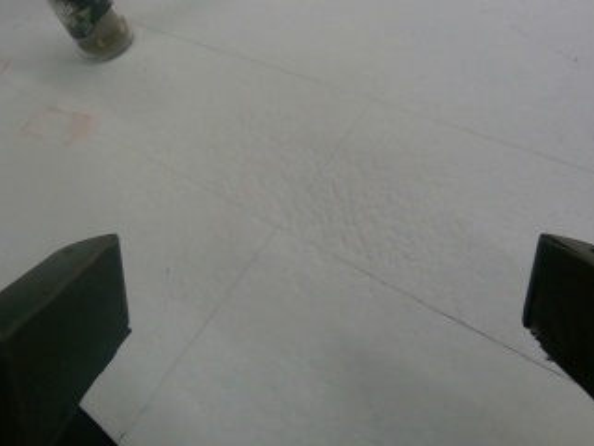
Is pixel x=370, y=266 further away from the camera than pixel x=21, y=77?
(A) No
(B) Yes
A
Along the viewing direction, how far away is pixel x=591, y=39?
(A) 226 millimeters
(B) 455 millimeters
A
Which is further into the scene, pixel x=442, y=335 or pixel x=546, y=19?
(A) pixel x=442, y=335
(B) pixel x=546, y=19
B
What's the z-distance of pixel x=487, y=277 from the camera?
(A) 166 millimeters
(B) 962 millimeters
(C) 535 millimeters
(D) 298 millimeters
A
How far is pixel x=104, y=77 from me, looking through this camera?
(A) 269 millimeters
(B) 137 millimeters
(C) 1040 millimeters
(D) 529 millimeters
A
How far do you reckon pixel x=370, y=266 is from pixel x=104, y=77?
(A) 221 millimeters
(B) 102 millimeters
A
